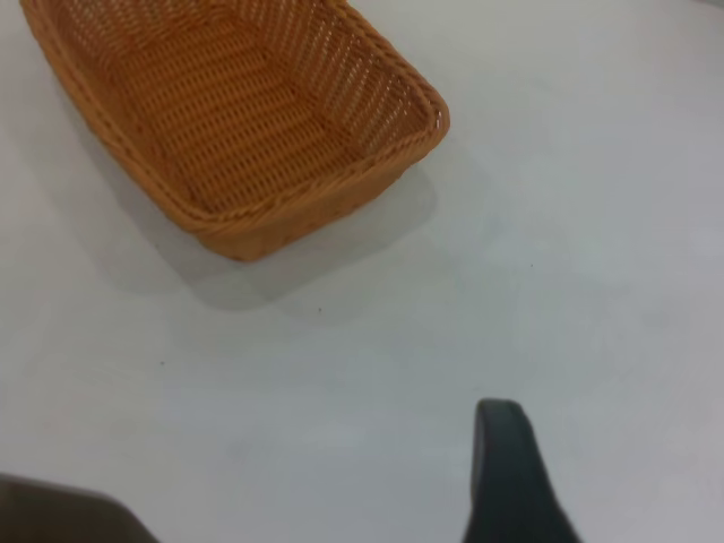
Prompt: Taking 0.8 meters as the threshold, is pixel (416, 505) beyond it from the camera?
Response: Nope.

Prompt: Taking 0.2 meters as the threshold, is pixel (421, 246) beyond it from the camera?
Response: Yep.

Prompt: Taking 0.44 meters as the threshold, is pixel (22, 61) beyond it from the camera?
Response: Yep.

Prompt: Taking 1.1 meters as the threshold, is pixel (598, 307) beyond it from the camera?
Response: Nope.

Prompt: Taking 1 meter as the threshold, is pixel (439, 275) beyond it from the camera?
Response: Nope.

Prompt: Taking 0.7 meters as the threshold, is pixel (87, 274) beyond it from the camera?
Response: Nope.

